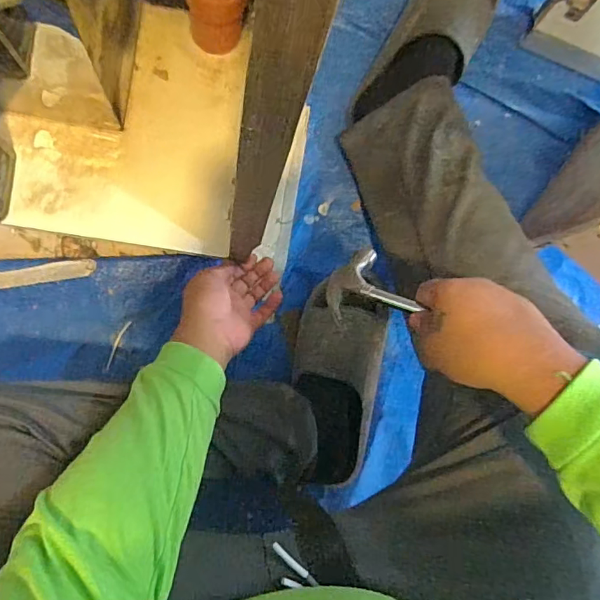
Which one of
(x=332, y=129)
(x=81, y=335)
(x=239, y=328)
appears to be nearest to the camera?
(x=239, y=328)

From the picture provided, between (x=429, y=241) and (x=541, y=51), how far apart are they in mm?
416

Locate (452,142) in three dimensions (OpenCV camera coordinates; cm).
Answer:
(18.0, -18.5, 61.4)

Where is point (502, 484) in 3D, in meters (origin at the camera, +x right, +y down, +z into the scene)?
(0.162, 0.148, 0.401)

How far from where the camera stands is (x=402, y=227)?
61.1cm

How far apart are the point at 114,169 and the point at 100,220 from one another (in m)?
0.060

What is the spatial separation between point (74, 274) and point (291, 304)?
28.7cm

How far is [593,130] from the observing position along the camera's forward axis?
758 millimetres

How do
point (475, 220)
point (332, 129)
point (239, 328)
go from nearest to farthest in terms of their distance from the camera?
1. point (239, 328)
2. point (475, 220)
3. point (332, 129)

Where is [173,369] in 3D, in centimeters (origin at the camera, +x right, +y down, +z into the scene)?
(-10.9, 6.0, 42.0)

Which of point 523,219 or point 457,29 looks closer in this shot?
point 457,29

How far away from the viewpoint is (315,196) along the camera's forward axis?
2.353ft

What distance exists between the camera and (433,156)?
0.604 metres

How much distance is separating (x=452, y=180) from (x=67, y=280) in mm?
490

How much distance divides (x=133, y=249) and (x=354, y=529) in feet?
1.526

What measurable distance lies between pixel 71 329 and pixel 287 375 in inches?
11.47

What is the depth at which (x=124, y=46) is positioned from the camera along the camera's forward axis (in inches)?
22.01

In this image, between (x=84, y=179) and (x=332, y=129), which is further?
(x=332, y=129)

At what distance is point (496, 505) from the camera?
0.395 m

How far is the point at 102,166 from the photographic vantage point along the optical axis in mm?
559

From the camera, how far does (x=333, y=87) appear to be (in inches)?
28.61

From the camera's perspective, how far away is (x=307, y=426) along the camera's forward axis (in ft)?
1.832
